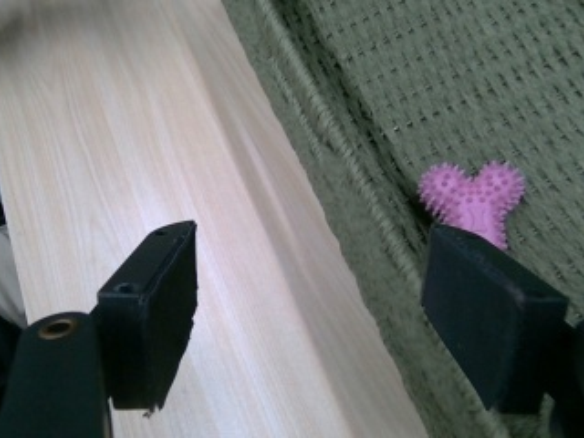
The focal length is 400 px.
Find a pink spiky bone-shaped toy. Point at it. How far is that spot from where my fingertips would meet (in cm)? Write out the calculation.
Where the fingertips would meet: pixel (302, 242), depth ≈ 11.2 cm
Pink spiky bone-shaped toy: pixel (471, 203), depth ≈ 22.8 cm
Ahead = object depth - fingertip depth = 22.8 - 11.2 = 11.6 cm
Right of the fingertips ≈ 10.7 cm
Down from the fingertips ≈ -1.5 cm
Total distance = √(ahead² + right² + down²) = √(11.6² + 10.7² + (-1.5)²) = 15.9 cm
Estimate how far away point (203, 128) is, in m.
0.31
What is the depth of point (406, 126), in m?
0.28
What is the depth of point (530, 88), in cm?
27.3
